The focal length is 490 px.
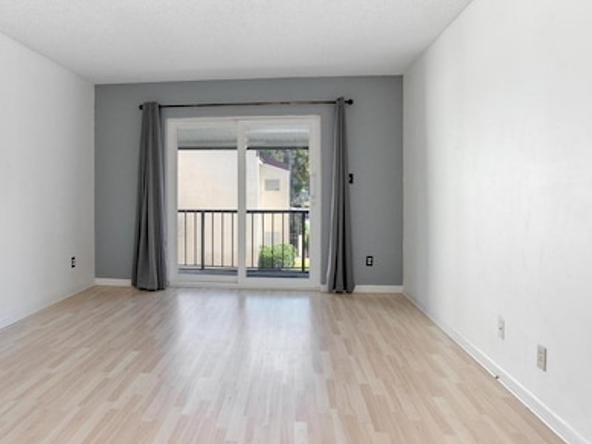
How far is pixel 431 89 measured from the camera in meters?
4.42

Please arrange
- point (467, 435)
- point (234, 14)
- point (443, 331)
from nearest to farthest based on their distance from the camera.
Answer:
point (467, 435)
point (234, 14)
point (443, 331)

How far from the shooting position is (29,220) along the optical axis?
4117 mm

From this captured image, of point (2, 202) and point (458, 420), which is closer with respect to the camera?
point (458, 420)

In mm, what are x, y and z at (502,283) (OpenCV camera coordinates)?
(1185, 350, 3027)

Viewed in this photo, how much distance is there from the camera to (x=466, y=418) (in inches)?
98.9

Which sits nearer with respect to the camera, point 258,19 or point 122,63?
point 258,19

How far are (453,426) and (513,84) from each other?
5.98 ft

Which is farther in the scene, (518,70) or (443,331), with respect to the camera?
(443,331)

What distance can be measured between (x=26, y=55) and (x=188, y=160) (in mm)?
2133

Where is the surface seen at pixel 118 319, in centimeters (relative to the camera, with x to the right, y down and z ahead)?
(-155, 85, 409)

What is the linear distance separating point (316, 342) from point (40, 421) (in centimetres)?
198

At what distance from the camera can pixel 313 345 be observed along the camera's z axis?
11.7 ft

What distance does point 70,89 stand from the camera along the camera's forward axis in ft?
16.0

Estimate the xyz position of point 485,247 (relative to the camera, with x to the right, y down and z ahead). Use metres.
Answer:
(1.18, 0.16, 3.27)

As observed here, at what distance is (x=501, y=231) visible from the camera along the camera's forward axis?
3.04 meters

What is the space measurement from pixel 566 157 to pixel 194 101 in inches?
161

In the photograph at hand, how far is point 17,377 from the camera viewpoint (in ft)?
8.91

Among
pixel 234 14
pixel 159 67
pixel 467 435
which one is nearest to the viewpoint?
pixel 467 435

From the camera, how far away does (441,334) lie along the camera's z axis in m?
3.99

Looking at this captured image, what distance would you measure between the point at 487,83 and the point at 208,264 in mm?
4018

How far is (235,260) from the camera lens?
603cm

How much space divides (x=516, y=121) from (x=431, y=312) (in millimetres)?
2141
